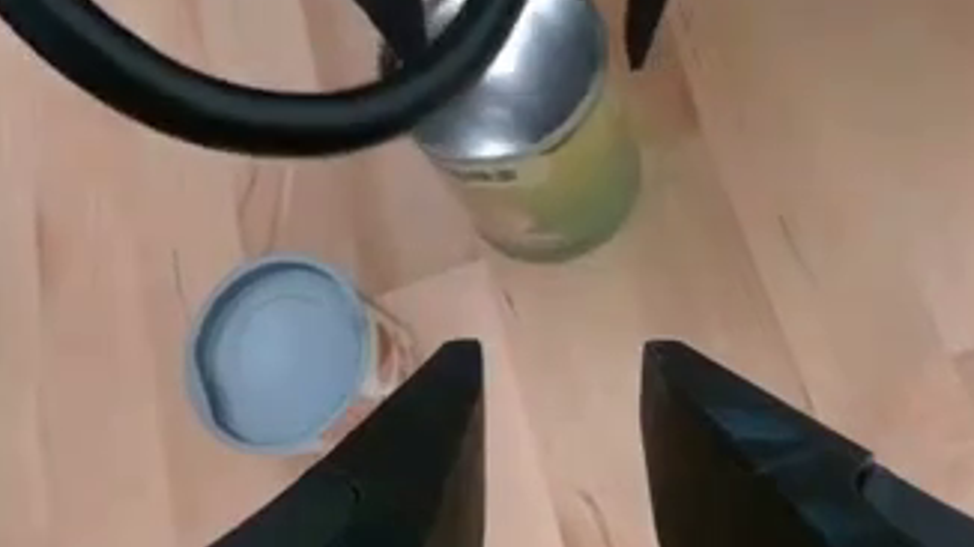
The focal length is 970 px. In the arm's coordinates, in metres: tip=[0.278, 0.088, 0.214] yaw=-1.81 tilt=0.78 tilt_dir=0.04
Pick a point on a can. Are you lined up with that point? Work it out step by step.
Can: pixel (527, 141)
Where the gripper would land if lowered vertically: (702, 523)
Offset right in the picture ≈ -0.034 m
Offset up in the picture ≈ 0.093 m
Picture right, in the arm's axes = (cos(yaw), sin(yaw)) = (cos(-1.81), sin(-1.81)) = (-0.237, -0.972)
Picture up, in the arm's axes = (-sin(yaw), cos(yaw)) = (0.972, -0.237)
Move = offset right × picture right + offset up × picture up = -0.034 × (-0.237, -0.972) + 0.093 × (0.972, -0.237) = (0.098, 0.011) m
Goal = tip + move = (0.278, 0.088) + (0.098, 0.011) = (0.376, 0.099) m
Distance to move = √(0.098² + 0.011²) = 0.099 m
Lined up (within 0.02 m)? 0.099 ≥ 0.02, so no
